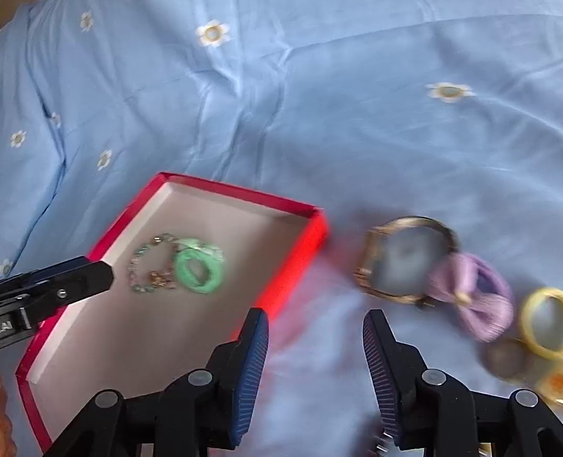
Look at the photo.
Q: What is the true 3D distance from the gold watch at column 403, row 262 to the red box at column 301, row 265? Answer in mm. No need to be exact. Digits only.
A: 66
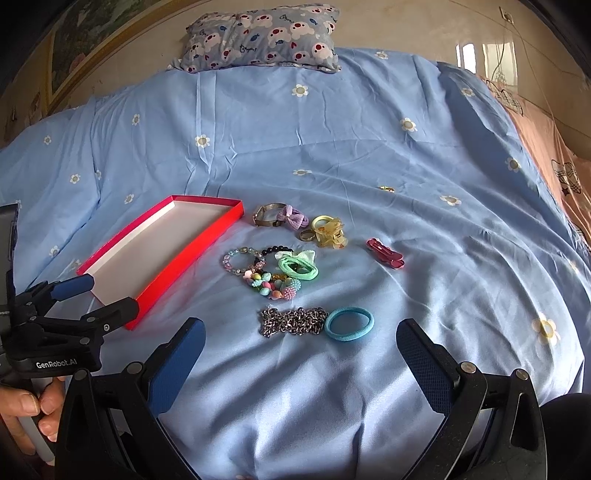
Q: What is the true 3D distance from the red clip at column 385, row 252 to the bedsheet at column 332, row 129? Answer in mm. No need to be exact. Digits only.
A: 443
